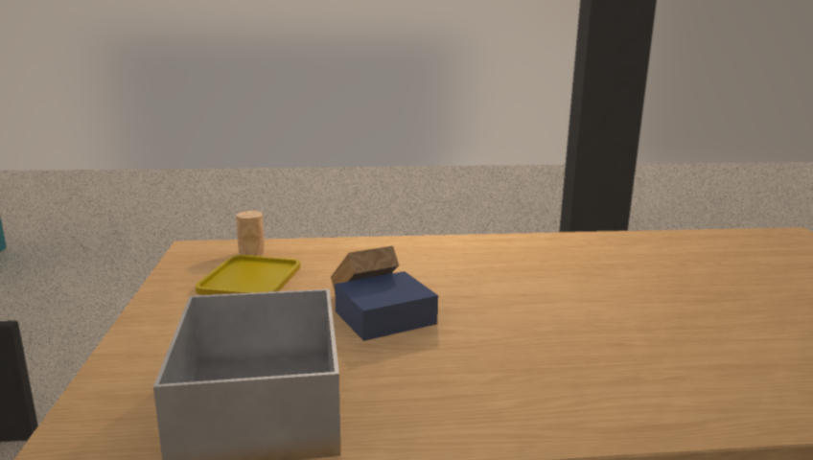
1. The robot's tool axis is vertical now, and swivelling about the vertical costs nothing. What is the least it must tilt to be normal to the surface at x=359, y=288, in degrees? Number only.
0
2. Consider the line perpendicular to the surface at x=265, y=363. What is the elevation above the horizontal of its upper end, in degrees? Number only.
90
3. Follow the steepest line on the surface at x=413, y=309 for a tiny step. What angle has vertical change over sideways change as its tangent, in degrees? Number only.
90
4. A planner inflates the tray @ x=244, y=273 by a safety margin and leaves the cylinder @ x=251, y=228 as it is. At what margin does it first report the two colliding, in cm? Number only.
0.9
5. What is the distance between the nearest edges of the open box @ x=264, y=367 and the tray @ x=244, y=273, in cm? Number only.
19.1
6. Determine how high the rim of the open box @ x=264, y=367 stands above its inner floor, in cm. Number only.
9.1
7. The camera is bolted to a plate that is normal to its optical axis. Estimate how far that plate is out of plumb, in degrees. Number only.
18
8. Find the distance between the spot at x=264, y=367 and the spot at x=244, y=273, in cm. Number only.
33.3
